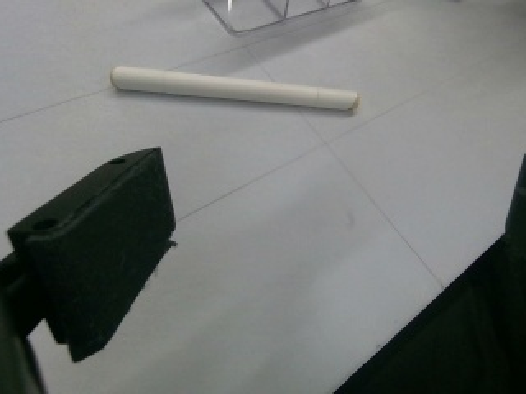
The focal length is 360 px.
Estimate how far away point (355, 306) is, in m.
0.178
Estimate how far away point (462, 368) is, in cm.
17.7
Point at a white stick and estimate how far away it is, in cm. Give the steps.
Location: (230, 89)
Edges: (110, 77), (357, 101)
Span in the image = sqrt((357 - 110)**2 + (101 - 77)**2) = 248 px
Actual span ~ 14.5 cm
Distance from the camera = focal length * actual span / span in the image = 360 * 14.5 / 248 = 21.0 cm
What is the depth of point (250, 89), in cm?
21.5
